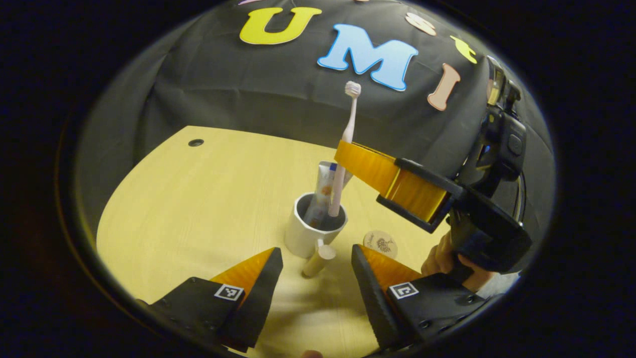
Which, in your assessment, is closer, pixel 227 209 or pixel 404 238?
pixel 227 209

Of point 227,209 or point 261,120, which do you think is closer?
point 227,209

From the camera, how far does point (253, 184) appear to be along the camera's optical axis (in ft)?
1.266

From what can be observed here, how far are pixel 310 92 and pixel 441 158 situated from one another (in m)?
0.727

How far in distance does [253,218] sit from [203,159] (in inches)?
11.41

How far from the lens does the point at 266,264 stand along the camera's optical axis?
108 mm

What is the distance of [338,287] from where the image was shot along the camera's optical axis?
0.230m

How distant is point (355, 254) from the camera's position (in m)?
0.129

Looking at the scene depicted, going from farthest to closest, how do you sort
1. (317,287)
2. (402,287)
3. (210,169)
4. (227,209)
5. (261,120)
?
1. (261,120)
2. (210,169)
3. (227,209)
4. (317,287)
5. (402,287)

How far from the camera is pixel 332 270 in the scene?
0.852 ft

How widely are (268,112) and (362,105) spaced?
1.257ft

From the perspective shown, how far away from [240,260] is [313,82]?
64.7 cm

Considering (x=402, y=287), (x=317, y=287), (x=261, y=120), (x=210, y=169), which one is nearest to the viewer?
(x=402, y=287)

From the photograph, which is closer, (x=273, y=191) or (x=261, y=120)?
(x=273, y=191)

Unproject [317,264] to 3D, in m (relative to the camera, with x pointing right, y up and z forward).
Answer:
(0.000, -0.132, 0.190)

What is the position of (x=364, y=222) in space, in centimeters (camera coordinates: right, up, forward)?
(12.2, -13.0, 39.3)

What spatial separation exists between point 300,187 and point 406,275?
1.225ft

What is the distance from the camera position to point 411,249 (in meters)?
0.351

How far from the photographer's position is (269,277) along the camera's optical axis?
0.099 meters

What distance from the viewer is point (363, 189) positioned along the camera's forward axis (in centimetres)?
51.8

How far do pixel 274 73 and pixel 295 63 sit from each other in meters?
0.090

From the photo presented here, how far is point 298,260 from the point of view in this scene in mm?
260

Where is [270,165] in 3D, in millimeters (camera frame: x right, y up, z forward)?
(-146, 47, 472)
